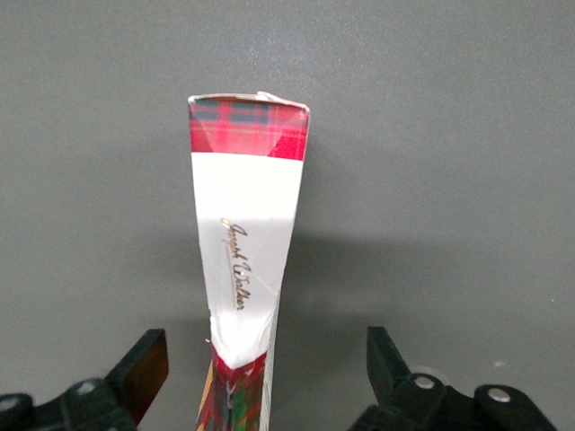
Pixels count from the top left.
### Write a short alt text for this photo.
A narrow white box with red plaid ends lies on a plain grey surface between two black gripper fingers.

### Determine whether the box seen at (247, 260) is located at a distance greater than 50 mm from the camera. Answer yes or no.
Yes.

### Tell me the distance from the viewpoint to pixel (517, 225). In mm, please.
222 mm.

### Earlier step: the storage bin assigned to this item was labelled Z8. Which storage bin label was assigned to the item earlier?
Z8

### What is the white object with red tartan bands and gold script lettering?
A narrow cardboard box

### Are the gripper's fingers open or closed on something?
Open, holding nothing

